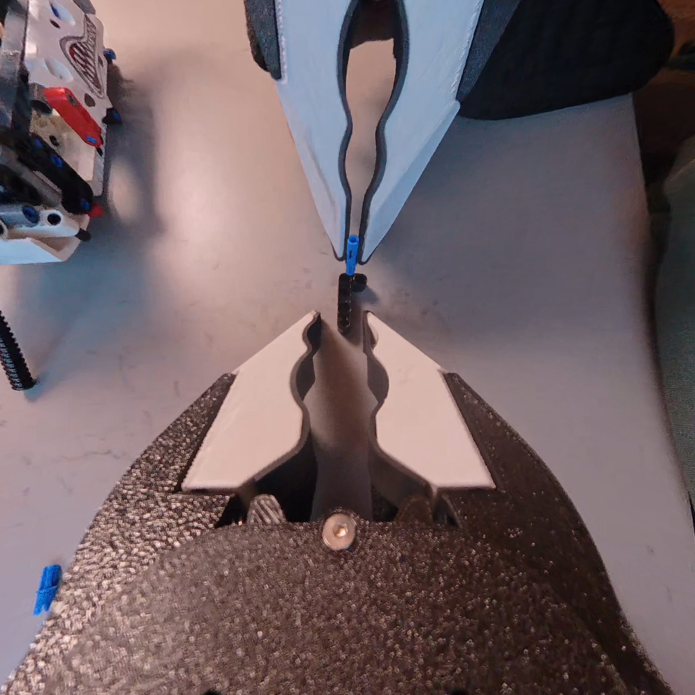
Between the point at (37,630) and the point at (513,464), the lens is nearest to the point at (513,464).
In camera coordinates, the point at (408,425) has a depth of 7.8 centimeters.
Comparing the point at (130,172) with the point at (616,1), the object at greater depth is the point at (616,1).
